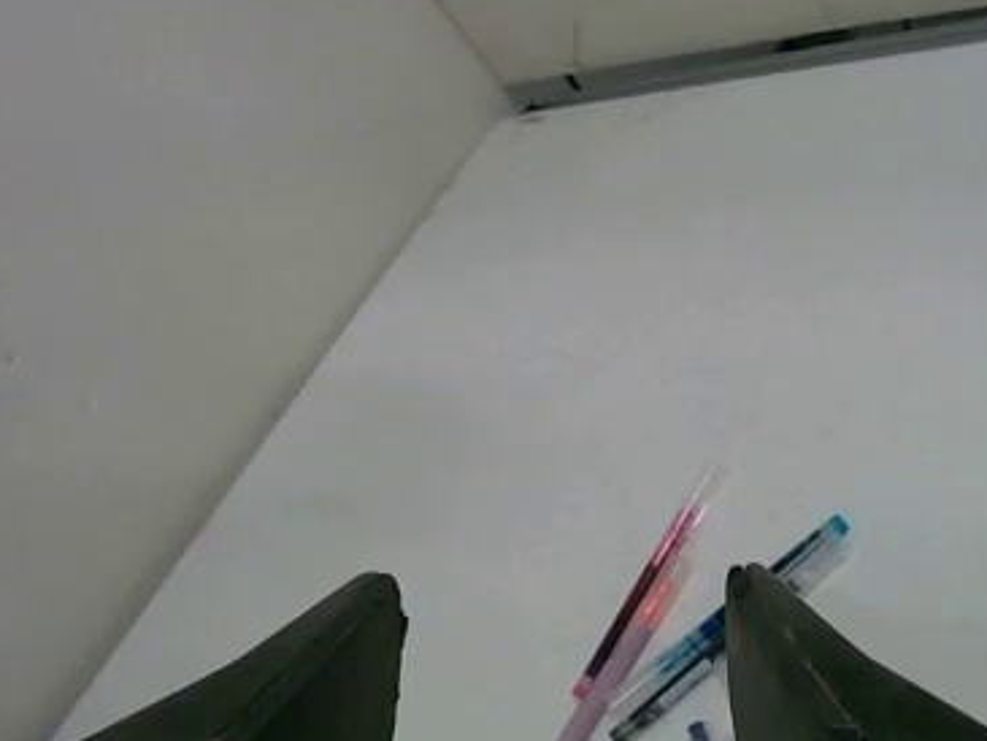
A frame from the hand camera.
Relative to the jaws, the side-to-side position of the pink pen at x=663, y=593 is 0.04 m right.
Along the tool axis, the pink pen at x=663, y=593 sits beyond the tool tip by 0.20 m.
